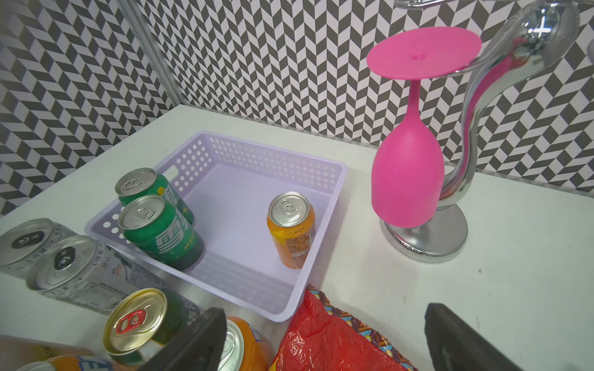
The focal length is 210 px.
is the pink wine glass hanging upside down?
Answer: Yes, the pink glass is hanging upside down.
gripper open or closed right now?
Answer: open
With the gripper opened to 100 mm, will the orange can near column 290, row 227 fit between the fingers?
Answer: Yes
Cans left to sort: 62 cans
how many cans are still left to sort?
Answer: There are 62 cans left to sort.
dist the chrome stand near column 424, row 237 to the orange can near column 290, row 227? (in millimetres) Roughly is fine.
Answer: Around 228 mm.
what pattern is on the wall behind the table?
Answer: black, white and grey geometric zigzag
